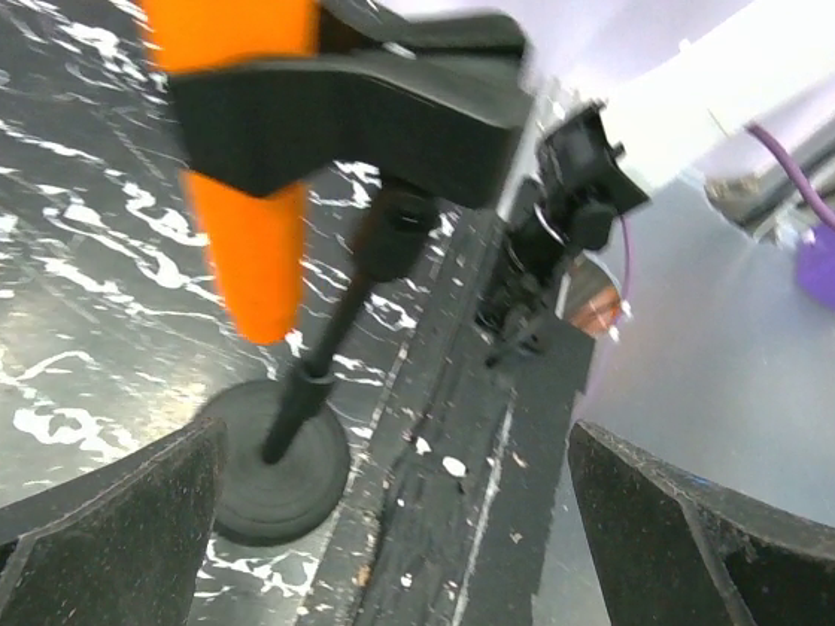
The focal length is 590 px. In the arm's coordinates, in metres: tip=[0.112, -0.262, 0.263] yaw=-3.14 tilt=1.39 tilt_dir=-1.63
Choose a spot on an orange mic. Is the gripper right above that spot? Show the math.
Orange mic: pixel (196, 36)
Going straight down, the gripper lands at: (258, 577)
Offset right in the image: about -0.062 m
Offset up in the image: about 0.058 m
Image right, in the arm's axes = (cos(yaw), sin(yaw)) = (cos(-3.14), sin(-3.14)) = (-1.000, -0.002)
Image up, in the arm's axes = (-sin(yaw), cos(yaw)) = (0.002, -1.000)
Move = offset right * image right + offset up * image up = -0.062 * (-1.000, -0.002) + 0.058 * (0.002, -1.000) = (0.062, -0.058) m
New position = tip + move = (0.112, -0.262) + (0.062, -0.058) = (0.174, -0.320) m
Distance to move = sqrt(0.062^2 + (-0.058)^2) = 0.085 m
Lined up (within 0.02 m)? 0.085 >= 0.02, so no
